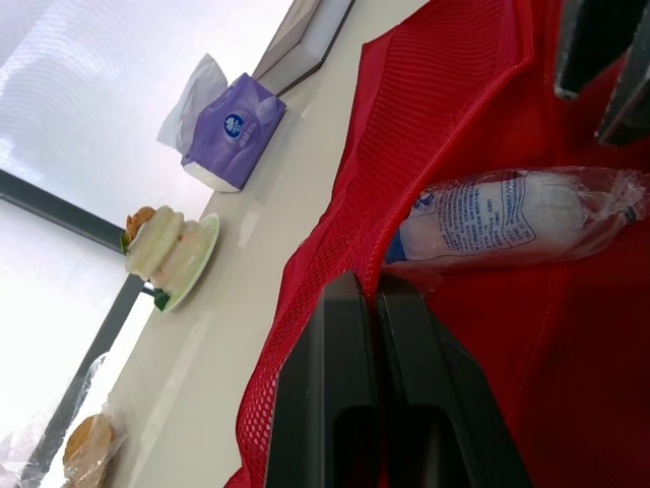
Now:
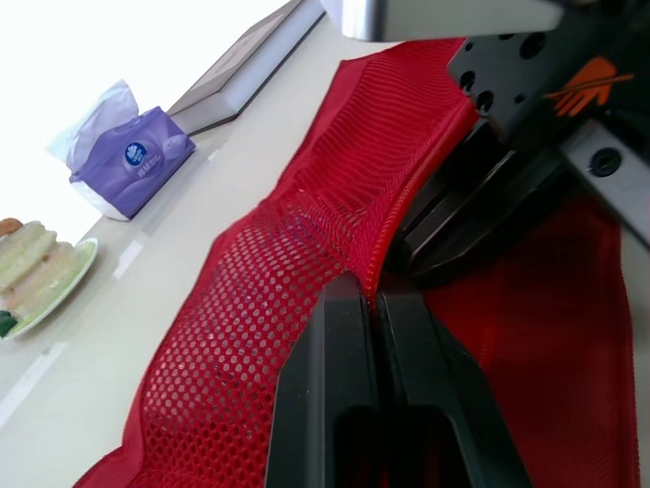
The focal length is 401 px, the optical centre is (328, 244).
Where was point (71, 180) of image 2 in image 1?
[183, 163]
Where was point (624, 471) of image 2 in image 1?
on the gripper
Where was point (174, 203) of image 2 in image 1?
[278, 167]
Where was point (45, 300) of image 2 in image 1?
[187, 275]
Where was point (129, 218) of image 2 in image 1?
[240, 188]
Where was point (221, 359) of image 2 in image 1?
hidden
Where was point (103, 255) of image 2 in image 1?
[225, 228]
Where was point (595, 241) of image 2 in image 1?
out of view
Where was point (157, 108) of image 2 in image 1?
[244, 74]
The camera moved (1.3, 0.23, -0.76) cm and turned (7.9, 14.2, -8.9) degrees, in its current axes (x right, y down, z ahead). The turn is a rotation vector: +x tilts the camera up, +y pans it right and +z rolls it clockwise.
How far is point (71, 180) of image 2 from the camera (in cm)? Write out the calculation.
In image 1: (183, 163)
Lens distortion: small
Without the rotation = (183, 163) rotated by (-7.9, -14.2, 8.9) degrees = (75, 181)
Shift in x = 75 - 71 = 4 px, too small to triangulate
Depth ~ 43.6 cm
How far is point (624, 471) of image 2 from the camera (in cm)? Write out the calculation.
In image 1: it moves with the camera, so can't triangulate
Depth ~ 8.7 cm
